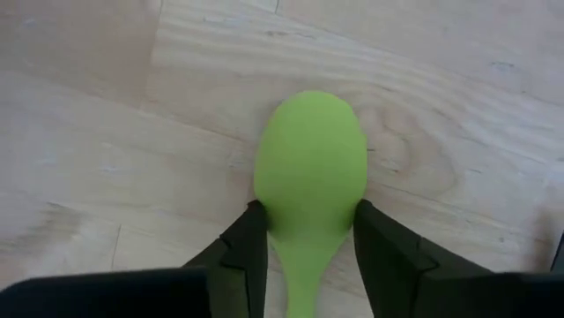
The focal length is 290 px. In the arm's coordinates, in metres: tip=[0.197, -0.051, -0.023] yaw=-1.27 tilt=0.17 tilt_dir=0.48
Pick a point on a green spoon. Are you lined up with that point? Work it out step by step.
Green spoon: pixel (310, 172)
Going straight down, the gripper lands at: (310, 211)
Gap right in the image: about -0.001 m
Gap up in the image: about 0.017 m
Image right, in the arm's axes = (cos(yaw), sin(yaw)) = (cos(-1.27), sin(-1.27)) = (0.296, -0.955)
Image up, in the arm's axes = (-sin(yaw), cos(yaw)) = (0.955, 0.296)
Move = gap right * image right + gap up * image up = -0.001 * (0.296, -0.955) + 0.017 * (0.955, 0.296) = (0.016, 0.006) m
Goal = tip + move = (0.197, -0.051) + (0.016, 0.006) = (0.213, -0.045) m
Length of the move = sqrt(0.016^2 + 0.006^2) = 0.017 m
Lined up (within 0.02 m)? 0.017 < 0.02, so yes
